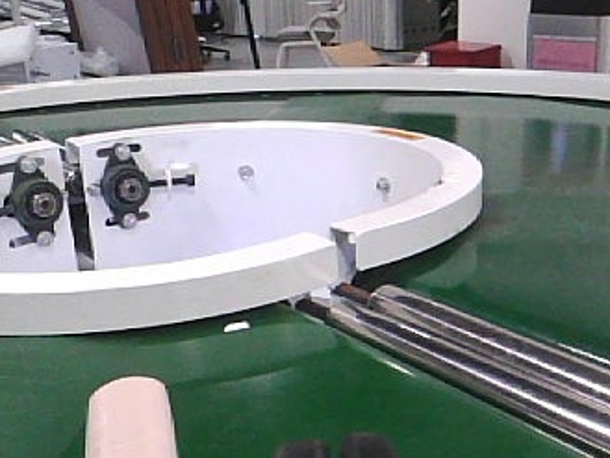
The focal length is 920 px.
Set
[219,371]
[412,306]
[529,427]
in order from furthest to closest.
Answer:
[412,306] → [219,371] → [529,427]

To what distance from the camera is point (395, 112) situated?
148.3cm

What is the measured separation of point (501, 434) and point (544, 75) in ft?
3.784

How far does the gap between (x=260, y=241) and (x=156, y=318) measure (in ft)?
1.783

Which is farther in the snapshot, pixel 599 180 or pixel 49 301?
pixel 599 180

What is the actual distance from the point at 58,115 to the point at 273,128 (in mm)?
548

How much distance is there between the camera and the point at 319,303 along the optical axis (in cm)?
68.3

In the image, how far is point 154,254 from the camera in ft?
3.906

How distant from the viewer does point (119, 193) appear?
1.140 meters

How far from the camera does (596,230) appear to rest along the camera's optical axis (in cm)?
82.6

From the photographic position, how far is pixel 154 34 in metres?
2.097

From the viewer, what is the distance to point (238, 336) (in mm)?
632

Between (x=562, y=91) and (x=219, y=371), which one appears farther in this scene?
(x=562, y=91)

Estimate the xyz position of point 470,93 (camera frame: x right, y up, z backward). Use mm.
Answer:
(285, 233, -1593)

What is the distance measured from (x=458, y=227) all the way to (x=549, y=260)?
85mm

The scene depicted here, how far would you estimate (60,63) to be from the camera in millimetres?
2052

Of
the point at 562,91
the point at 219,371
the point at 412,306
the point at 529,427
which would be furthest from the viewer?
the point at 562,91

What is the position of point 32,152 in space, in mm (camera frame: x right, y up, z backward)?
(-316, 88, -1083)

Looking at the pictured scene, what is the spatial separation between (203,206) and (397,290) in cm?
53.1

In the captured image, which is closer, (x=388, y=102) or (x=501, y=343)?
(x=501, y=343)

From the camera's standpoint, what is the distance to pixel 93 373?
585mm

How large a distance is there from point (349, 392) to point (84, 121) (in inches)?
42.11

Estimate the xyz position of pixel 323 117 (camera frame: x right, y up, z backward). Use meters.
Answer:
(0.030, 0.176, -1.463)
